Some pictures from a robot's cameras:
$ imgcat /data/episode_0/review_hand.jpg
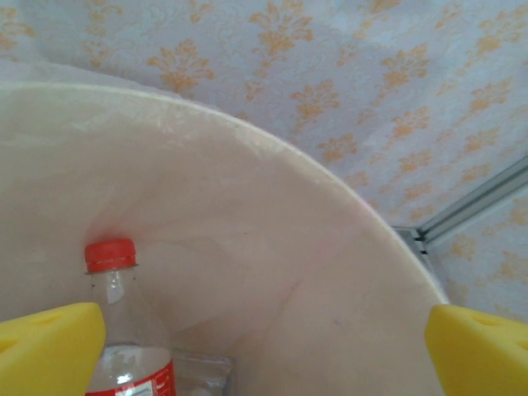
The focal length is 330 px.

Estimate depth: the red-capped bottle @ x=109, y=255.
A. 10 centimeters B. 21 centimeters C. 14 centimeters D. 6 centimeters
B.

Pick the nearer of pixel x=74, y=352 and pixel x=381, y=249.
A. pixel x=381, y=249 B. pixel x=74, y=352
B.

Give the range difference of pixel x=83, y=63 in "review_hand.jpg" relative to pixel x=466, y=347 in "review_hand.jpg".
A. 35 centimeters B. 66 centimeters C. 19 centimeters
C.

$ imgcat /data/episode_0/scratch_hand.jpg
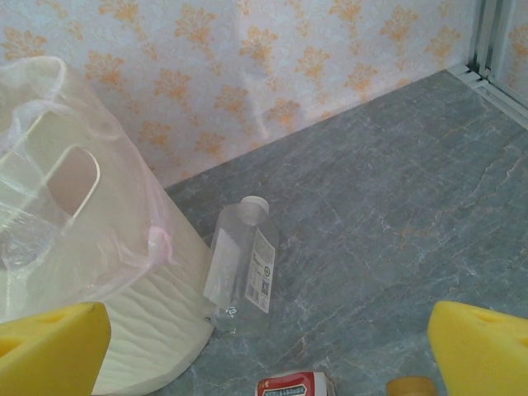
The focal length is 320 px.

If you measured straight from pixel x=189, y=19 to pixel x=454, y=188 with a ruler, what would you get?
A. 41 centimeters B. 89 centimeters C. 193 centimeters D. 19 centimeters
A.

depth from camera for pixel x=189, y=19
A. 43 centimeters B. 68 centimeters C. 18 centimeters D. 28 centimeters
A.

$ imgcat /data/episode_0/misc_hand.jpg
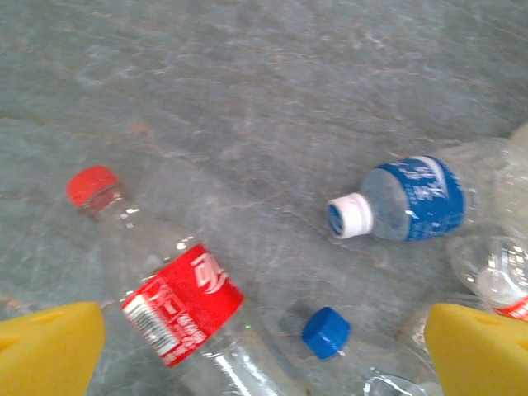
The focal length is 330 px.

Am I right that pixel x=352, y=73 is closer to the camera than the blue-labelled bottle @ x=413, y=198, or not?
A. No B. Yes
A.

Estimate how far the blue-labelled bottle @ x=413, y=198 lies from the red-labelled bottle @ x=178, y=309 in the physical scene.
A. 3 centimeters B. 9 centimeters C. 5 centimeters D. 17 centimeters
D.

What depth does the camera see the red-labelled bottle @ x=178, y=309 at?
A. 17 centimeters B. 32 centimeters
A.

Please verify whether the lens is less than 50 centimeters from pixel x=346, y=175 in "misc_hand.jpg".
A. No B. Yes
B.

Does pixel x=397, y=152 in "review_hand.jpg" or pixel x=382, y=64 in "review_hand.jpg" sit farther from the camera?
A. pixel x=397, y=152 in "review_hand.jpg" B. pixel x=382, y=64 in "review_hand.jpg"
A.

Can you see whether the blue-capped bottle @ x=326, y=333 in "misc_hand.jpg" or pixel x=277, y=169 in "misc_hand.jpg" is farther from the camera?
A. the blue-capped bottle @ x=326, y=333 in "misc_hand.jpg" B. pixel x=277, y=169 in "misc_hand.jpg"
B.

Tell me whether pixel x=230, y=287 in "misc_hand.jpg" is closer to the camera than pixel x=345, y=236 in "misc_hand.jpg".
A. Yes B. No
A.

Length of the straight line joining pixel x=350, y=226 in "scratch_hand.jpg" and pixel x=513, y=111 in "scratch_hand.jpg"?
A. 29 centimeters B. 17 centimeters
A.

